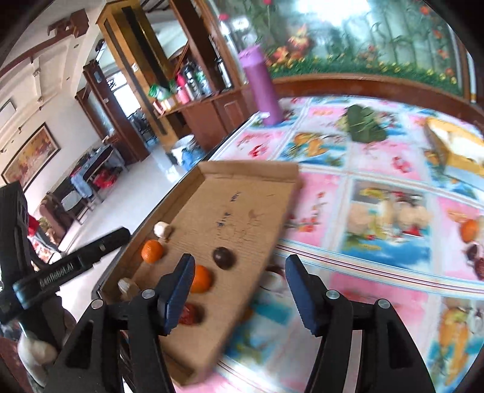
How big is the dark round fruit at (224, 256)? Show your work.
Actual size ≈ 2.4 cm
Opposite edges: (216, 265), (231, 250)
Size in pixels = √((231 − 216)² + (265 − 250)²) = 21 px
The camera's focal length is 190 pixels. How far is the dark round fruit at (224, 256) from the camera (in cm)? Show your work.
Distance = focal length × actual size ÷ size in pixels = 190 × 2.4 ÷ 21 = 21.7 cm
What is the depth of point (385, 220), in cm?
17.7
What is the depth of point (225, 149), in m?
0.430
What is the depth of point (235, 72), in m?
1.172
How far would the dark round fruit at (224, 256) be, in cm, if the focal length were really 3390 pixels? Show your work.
Distance = focal length × actual size ÷ size in pixels = 3390 × 2.4 ÷ 21 = 387.4 cm
